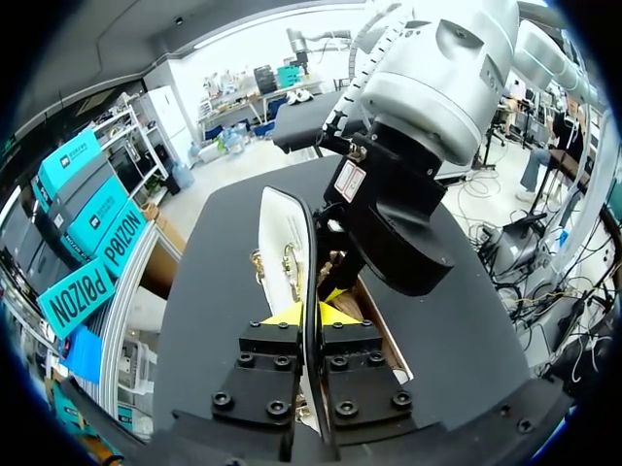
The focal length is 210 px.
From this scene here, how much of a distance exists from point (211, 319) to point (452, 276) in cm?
46.3

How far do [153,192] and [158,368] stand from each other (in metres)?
3.88

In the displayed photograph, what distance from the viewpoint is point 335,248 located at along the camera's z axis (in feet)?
0.56

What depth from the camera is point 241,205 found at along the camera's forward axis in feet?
2.00

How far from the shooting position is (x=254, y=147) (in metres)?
3.55

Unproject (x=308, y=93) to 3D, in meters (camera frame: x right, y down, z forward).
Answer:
(-0.018, -1.331, 1.674)

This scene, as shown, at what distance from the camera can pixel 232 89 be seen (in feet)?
12.55

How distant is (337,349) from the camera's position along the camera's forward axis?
7.5 cm

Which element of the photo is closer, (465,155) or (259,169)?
(465,155)

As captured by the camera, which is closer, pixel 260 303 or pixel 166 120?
pixel 260 303

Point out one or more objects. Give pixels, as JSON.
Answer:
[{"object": "bag", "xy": [280, 228]}, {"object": "clasp fittings", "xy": [289, 265]}]

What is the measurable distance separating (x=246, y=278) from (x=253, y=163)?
2.92 meters

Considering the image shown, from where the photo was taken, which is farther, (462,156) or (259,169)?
(259,169)

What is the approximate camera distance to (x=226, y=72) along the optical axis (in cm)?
349.9

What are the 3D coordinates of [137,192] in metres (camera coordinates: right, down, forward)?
(-2.968, -0.660, 2.561)

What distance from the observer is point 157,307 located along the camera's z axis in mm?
933

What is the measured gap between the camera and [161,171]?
293.4 centimetres

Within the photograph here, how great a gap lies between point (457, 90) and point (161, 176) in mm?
4183
